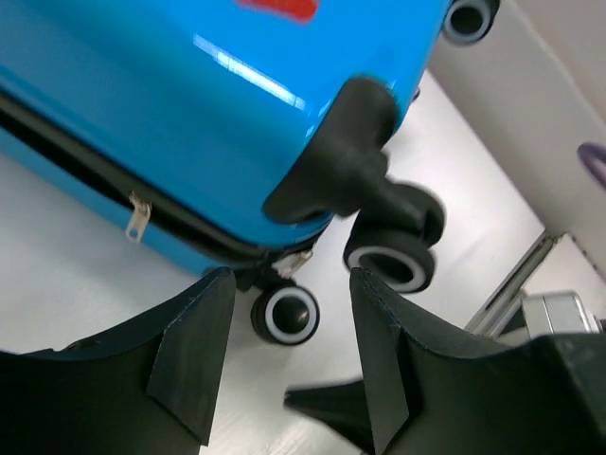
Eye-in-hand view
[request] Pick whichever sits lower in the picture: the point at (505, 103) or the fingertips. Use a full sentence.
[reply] The fingertips are lower in the picture.
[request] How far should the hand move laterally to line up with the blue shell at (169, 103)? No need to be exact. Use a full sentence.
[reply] With respect to the gripper tips, the lateral displacement of the blue shell at (169, 103) is 0.06m left.
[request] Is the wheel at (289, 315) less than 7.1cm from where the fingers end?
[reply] No
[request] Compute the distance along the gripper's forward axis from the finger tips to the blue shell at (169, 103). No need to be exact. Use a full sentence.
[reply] Moving straight along its axis, the tool tip reaches the level of the blue shell at (169, 103) after 0.07m.
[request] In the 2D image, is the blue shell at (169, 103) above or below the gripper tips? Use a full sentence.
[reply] In the 2D image, the blue shell at (169, 103) is above the gripper tips.
